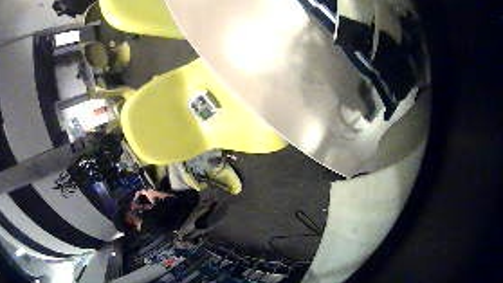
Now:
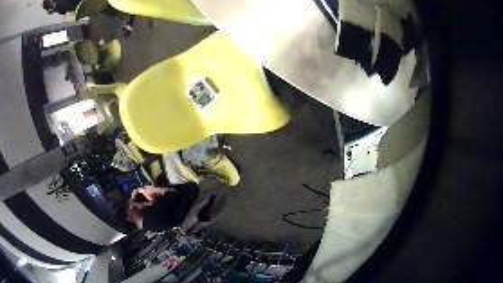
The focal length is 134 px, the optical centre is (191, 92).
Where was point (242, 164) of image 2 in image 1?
[244, 175]
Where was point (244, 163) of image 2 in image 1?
[246, 174]
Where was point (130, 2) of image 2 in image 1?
[125, 21]
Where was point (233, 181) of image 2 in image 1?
[235, 190]
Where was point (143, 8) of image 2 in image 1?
[137, 24]
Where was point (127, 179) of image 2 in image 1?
[130, 181]
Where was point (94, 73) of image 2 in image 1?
[105, 74]
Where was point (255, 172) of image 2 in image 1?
[256, 183]
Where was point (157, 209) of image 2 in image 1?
[157, 214]
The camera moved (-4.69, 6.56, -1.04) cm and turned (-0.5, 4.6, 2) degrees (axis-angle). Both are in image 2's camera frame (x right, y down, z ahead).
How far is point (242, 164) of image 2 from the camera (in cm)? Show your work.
Same point in image 1: (244, 175)
Lens distortion: too large to triangulate
Estimated depth ≈ 126.5 cm
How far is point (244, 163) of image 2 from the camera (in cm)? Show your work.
Same point in image 1: (246, 174)
Lens distortion: too large to triangulate
Estimated depth ≈ 124.4 cm
